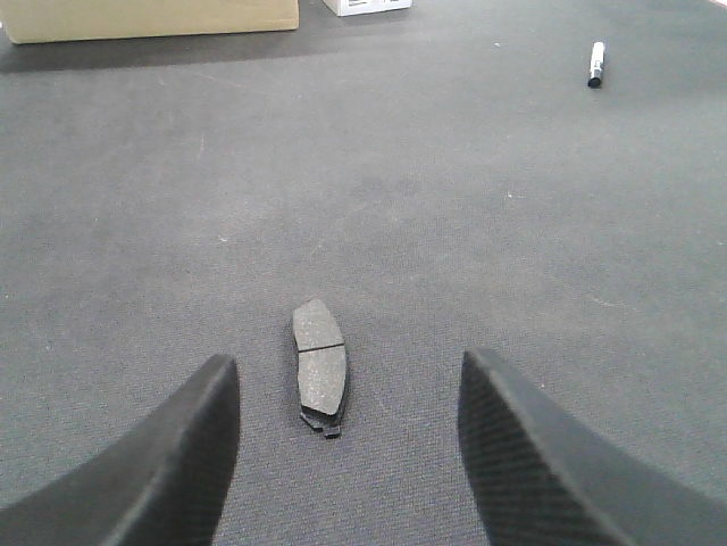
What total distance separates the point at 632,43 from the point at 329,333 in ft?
2.44

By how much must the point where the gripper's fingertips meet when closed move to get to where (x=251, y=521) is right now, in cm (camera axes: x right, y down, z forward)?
(-5.5, 12.0, 19.5)

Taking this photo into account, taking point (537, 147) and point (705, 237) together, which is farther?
point (537, 147)

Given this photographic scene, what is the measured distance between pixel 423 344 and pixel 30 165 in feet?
1.56

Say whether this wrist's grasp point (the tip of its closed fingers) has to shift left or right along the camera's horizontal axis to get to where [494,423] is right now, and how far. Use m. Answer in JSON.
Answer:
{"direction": "right", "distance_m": 0.025}

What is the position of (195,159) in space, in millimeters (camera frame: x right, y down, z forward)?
(-169, -99, 619)

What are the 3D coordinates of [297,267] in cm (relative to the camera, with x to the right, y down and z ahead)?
(-4.5, 1.5, 47.6)

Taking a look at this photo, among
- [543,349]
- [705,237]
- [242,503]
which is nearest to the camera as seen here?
[242,503]

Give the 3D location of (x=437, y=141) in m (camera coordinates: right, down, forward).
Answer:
(0.100, -0.124, 0.641)

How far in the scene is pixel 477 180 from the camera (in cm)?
57.7

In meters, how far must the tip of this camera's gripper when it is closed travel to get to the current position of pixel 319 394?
0.25

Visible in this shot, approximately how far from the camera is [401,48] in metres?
0.87

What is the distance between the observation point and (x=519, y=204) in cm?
54.2

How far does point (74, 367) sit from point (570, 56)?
76.9 centimetres

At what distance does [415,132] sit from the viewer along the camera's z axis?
0.66 metres

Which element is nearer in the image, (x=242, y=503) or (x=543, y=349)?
(x=242, y=503)

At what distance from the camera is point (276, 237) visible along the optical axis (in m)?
0.51

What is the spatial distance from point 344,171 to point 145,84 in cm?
35.8

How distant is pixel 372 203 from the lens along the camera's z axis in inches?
21.60

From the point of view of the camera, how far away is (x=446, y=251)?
1.603 ft

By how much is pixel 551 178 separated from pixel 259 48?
520mm

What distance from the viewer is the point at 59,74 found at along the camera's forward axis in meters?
0.81

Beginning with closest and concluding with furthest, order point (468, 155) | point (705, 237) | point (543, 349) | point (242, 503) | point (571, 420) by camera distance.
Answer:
point (571, 420), point (242, 503), point (543, 349), point (705, 237), point (468, 155)

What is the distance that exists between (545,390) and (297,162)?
35.4cm

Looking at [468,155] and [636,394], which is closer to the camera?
[636,394]

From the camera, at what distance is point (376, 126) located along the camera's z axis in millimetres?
672

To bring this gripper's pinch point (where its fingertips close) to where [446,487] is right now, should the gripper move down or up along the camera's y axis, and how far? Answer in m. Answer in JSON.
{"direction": "down", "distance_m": 0.107}
